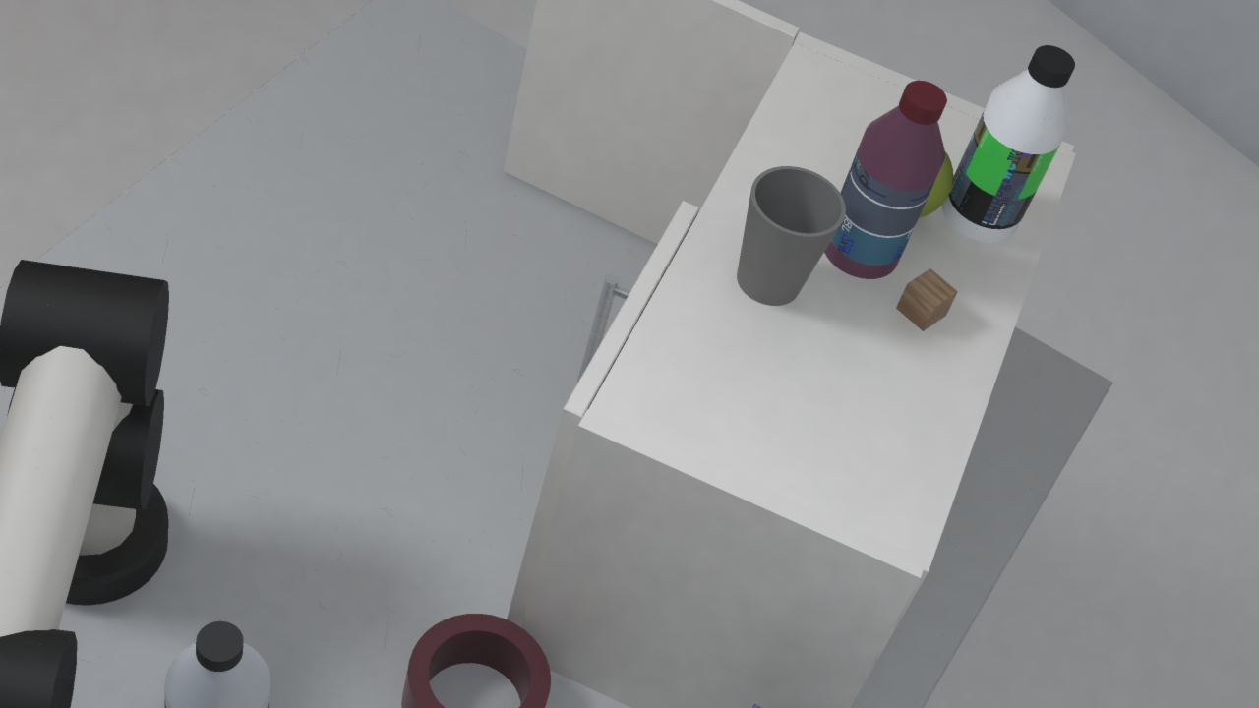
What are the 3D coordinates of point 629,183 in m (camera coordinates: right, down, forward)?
(0.000, -0.158, 1.686)

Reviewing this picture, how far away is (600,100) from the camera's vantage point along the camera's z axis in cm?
163.4

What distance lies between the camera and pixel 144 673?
1.343 meters

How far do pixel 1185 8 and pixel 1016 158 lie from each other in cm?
205.3

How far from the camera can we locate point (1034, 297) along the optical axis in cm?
289.3

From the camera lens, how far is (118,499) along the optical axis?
1283 mm

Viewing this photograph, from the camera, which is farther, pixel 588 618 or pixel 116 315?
pixel 588 618

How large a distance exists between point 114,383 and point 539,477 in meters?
0.420

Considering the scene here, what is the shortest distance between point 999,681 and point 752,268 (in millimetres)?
1304

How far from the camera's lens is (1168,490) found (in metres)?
2.686

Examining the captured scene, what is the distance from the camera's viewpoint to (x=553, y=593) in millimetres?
1337

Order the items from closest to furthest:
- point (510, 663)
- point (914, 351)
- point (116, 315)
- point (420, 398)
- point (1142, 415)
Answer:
point (116, 315) < point (914, 351) < point (510, 663) < point (420, 398) < point (1142, 415)

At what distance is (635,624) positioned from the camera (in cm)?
132.5

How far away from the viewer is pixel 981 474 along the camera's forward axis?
162.2cm

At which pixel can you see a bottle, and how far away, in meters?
(1011,148), 1.312 meters

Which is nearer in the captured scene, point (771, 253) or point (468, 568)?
point (771, 253)

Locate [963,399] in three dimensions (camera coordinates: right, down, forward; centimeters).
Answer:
(23.4, 3.2, 127.5)

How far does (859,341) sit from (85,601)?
1.986 feet
